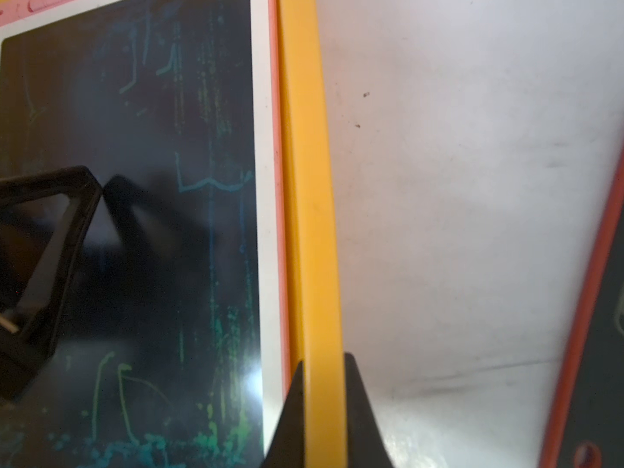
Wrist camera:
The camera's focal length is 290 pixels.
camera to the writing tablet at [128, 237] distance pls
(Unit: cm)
Its depth is about 13.0 cm.
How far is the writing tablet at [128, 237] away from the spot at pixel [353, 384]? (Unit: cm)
11.1 cm
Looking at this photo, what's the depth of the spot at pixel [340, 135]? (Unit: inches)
Maybe 5.0 in.
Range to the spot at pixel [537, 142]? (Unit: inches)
The spot at pixel [537, 142] sits about 4.3 in away.
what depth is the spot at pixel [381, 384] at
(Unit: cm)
It's 12.1 cm away.
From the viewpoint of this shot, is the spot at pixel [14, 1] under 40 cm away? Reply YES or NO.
YES
